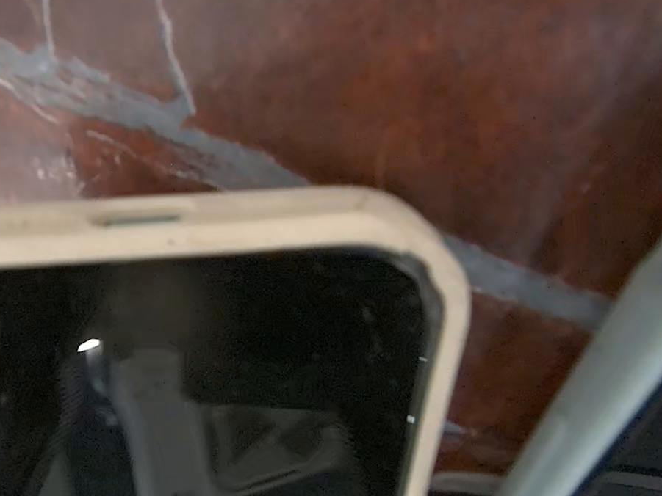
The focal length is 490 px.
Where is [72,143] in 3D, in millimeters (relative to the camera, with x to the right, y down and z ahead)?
(-39, -15, 68)

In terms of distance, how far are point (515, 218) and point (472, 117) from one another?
13 mm

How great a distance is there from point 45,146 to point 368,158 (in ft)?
0.159

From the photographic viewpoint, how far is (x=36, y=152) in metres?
0.070

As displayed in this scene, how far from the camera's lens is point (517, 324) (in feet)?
0.252

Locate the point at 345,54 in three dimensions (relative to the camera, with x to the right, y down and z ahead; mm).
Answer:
(1, -21, 60)

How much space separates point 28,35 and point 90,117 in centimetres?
1.3

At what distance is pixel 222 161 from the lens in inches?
2.68

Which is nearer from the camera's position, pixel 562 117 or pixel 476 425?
pixel 562 117

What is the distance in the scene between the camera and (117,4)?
0.058 meters

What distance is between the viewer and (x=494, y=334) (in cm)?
7.8

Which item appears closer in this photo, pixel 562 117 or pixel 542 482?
pixel 562 117

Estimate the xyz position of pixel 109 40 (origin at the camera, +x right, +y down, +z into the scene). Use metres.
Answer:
(-0.029, -0.026, 0.060)

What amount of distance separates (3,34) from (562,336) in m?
0.086

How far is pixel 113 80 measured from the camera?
0.206 ft

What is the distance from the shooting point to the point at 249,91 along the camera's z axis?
2.46 inches

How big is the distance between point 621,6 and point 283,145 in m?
0.035

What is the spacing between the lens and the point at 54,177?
72 mm

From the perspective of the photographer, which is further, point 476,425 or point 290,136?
point 476,425

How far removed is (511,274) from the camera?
0.073m

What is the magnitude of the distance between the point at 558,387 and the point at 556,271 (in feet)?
0.062
